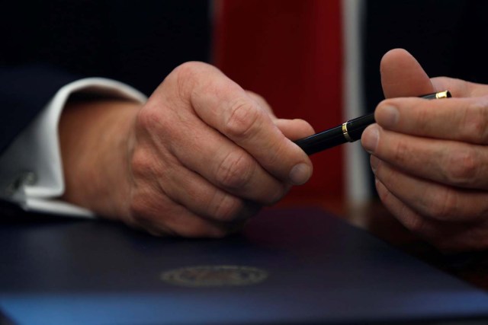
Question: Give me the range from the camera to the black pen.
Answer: 23.5 in

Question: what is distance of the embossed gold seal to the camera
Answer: 21.6 in

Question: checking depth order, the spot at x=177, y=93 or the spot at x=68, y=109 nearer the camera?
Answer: the spot at x=177, y=93

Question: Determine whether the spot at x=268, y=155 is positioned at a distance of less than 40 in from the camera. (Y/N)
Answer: Y

